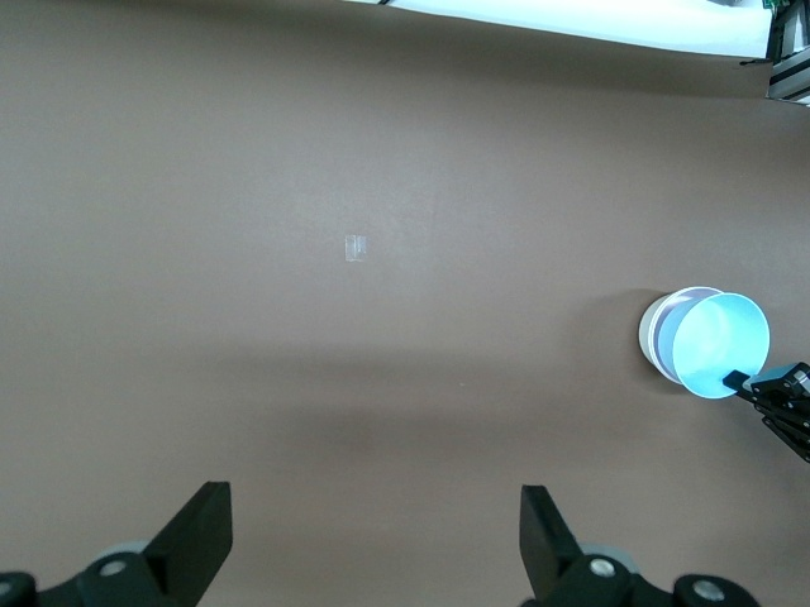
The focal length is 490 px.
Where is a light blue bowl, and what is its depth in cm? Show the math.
Pixel: (715, 335)
Edge pixels: (678, 377), (753, 302)
Apparent span = √((753 - 678)² + (377 - 302)²) = 106 px
Physical span ≈ 12.2 cm
Distance from the camera = focal length × physical span / apparent span = 490 × 12.2 / 106 = 56.4 cm
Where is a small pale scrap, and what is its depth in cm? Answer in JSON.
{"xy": [356, 243], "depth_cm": 58.4}
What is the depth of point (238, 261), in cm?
57.6
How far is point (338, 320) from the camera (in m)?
0.589
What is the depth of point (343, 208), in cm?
58.0
